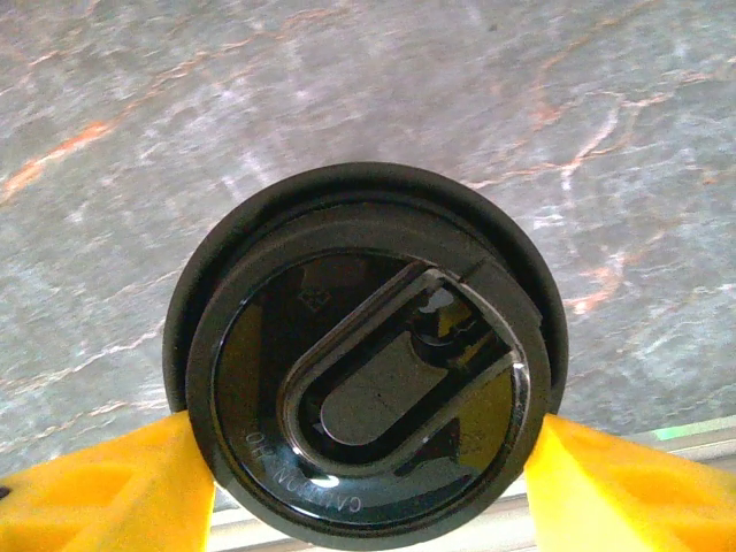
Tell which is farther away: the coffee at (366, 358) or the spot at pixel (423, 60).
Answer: The spot at pixel (423, 60) is more distant.
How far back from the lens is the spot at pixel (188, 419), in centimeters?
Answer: Roughly 8.7 cm from the viewpoint.
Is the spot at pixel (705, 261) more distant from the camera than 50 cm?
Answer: no
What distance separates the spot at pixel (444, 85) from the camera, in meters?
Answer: The depth is 0.191 m.
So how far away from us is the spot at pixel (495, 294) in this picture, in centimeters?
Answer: I'd say 7.9 cm.
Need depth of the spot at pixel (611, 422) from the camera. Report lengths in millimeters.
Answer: That's 231 mm.
